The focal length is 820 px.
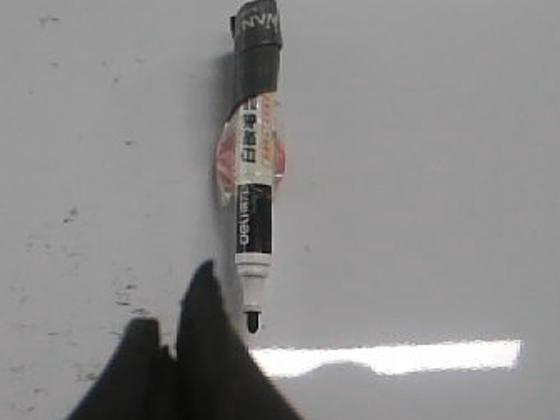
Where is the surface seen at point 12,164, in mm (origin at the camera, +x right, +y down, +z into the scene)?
(-115, -20, 342)

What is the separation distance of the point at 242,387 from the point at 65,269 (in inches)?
9.90

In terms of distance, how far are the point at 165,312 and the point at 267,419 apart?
25.1cm

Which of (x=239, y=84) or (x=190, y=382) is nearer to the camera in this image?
(x=190, y=382)

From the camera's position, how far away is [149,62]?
360mm

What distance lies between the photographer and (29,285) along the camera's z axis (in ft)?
1.088

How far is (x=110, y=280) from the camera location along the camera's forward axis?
1.103ft

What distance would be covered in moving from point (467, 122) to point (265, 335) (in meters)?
0.129

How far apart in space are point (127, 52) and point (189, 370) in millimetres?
268

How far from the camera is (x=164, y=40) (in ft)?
1.191

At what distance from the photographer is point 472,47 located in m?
0.377

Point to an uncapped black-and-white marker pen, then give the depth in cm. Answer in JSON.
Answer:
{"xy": [254, 150], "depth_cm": 33.0}

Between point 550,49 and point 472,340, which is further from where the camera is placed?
point 550,49

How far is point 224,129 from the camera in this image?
35.7cm

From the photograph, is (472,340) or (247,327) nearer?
(247,327)

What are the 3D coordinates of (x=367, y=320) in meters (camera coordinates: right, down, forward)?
(0.035, 0.045, 0.345)

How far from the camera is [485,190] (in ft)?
1.189

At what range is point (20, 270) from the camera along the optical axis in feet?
1.091
